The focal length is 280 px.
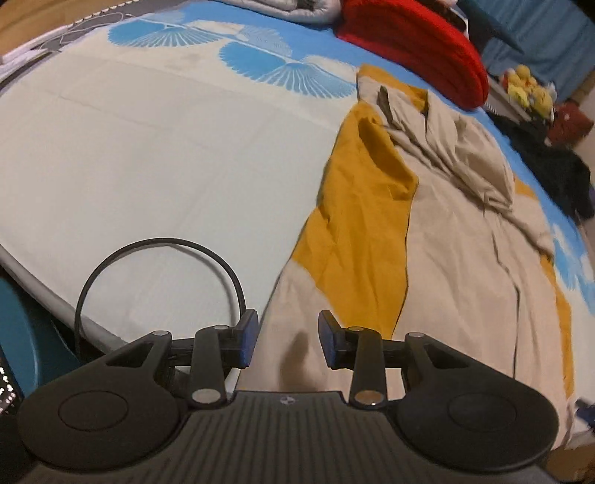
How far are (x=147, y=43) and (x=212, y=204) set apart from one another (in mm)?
422

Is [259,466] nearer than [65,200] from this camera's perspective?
Yes

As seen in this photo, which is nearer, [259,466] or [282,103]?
[259,466]

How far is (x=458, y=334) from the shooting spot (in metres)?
0.23

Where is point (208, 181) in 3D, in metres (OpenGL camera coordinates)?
(-0.077, 0.064, -0.247)

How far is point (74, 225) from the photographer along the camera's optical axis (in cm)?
18.3

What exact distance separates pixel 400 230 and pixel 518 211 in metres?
0.38

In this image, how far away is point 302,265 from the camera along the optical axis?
0.22 m

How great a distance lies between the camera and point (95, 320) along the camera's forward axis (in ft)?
0.51

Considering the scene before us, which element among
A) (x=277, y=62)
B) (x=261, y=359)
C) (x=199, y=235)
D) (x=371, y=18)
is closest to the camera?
(x=261, y=359)

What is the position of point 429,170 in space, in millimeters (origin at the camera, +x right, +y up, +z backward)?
(221, 126, -389)

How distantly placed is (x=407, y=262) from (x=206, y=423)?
10.01 inches

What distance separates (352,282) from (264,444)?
19.4 cm

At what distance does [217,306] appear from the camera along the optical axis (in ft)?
0.63

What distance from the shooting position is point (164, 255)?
19.9 centimetres

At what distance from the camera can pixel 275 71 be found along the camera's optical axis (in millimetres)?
407

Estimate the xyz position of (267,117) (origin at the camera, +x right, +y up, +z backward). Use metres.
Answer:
(-0.030, 0.170, -0.326)

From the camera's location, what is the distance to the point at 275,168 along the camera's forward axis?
0.28 metres

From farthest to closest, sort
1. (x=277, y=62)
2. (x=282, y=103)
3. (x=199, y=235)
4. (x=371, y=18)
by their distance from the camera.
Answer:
(x=371, y=18) → (x=277, y=62) → (x=282, y=103) → (x=199, y=235)

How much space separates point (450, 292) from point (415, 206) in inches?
4.43

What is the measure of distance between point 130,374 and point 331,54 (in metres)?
0.73

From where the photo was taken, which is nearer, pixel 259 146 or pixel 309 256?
pixel 309 256

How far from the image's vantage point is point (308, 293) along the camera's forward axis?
21.1 centimetres
